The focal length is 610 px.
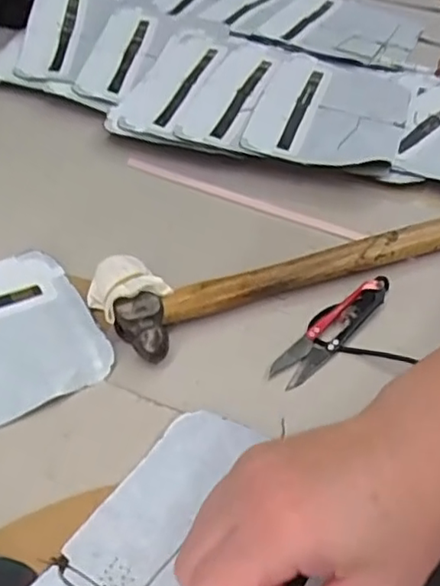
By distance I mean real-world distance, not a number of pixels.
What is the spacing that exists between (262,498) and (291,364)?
6.16 inches

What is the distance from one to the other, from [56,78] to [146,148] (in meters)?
0.130

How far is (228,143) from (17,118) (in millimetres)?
192

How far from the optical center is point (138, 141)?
526 mm

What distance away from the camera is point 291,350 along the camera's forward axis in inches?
14.53

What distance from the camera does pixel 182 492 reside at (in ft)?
0.963

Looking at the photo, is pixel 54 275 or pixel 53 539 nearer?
pixel 53 539

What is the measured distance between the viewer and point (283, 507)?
207 millimetres

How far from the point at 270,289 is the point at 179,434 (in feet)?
0.422

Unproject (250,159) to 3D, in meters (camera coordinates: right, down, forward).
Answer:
(0.027, -0.110, 0.515)

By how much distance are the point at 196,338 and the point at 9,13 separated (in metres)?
0.475

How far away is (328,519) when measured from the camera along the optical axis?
8.07 inches

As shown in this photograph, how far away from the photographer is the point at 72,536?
0.276 metres

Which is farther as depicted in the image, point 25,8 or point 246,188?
point 25,8

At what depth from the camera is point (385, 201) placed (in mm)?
504

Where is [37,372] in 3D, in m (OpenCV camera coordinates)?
(-0.103, 0.046, 0.349)

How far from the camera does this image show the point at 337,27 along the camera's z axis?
2.525ft

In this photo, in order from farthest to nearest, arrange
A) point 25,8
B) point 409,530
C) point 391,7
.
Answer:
point 391,7
point 25,8
point 409,530

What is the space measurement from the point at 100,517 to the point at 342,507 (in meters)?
0.130

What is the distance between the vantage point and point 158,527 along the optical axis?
28.0 centimetres

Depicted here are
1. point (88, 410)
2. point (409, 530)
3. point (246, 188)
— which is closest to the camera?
point (409, 530)

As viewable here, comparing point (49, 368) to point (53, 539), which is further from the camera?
point (49, 368)

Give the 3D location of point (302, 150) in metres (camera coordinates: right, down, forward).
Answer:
(0.071, -0.120, 0.526)
